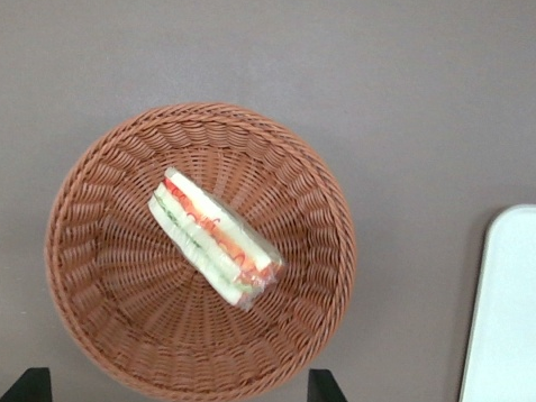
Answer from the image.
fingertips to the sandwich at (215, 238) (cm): 20.3
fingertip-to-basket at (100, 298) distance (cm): 31.4
